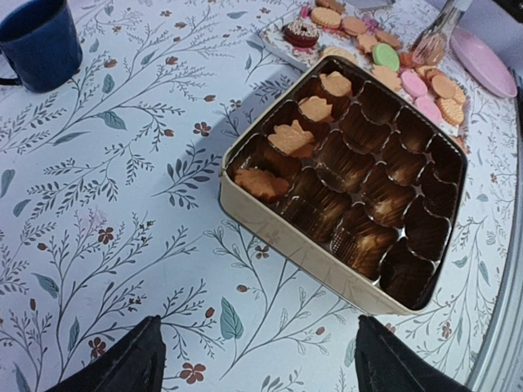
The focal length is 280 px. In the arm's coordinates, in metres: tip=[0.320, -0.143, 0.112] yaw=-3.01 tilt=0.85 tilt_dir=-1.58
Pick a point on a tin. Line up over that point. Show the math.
Tin: at (285, 236)
Where the gripper would land: (236, 318)
Error right in the image: about 0.030 m
Error up in the image: about 0.056 m
Image right, in the arm's axes = (cos(yaw), sin(yaw)) = (cos(-3.01), sin(-3.01)) = (-0.991, -0.131)
Image up, in the arm's axes = (-sin(yaw), cos(yaw)) = (0.131, -0.991)
Move = error right * image right + error up * image up = 0.030 * (-0.991, -0.131) + 0.056 * (0.131, -0.991) = (-0.022, -0.059) m
Goal = tip + move = (0.320, -0.143) + (-0.022, -0.059) = (0.298, -0.202) m
Length of the move = sqrt((-0.022)^2 + (-0.059)^2) = 0.063 m
Already lined up (within 0.02 m)? 0.063 >= 0.02, so no
